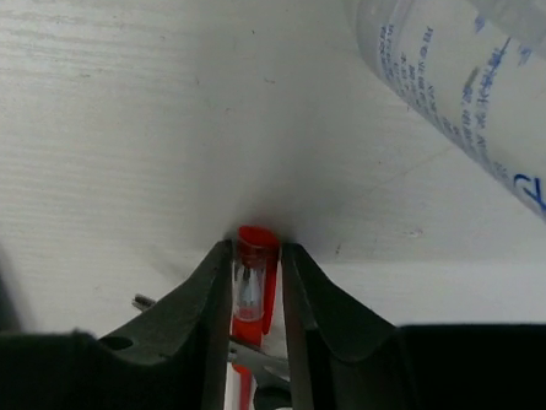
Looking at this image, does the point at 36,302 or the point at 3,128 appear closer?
the point at 3,128

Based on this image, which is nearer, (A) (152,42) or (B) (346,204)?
(A) (152,42)

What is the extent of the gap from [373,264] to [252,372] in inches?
2.38

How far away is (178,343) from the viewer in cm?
7.7

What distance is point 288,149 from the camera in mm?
129

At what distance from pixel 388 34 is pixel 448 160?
0.170 ft

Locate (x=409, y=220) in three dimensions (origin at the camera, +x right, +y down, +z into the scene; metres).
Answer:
(0.040, 0.004, 0.143)

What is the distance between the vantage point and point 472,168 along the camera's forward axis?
13.2 cm

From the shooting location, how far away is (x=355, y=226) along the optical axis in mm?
145

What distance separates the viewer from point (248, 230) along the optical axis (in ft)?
0.47

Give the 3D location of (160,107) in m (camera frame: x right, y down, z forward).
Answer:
(-0.029, -0.025, 0.122)

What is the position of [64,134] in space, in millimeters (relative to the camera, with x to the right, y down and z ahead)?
(-56, -19, 127)

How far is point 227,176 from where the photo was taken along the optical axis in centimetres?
13.4

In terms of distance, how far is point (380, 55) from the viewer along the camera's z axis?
96mm

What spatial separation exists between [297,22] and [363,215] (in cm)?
6.0

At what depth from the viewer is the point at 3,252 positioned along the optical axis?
0.15 m

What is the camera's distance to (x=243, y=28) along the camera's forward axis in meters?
0.11

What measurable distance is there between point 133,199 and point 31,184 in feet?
0.10

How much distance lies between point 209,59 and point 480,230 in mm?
93

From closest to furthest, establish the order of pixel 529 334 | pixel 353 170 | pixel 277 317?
pixel 529 334
pixel 353 170
pixel 277 317

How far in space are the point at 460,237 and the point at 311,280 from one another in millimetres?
58

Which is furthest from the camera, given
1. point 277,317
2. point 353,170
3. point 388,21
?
point 277,317

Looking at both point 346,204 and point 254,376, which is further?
point 254,376
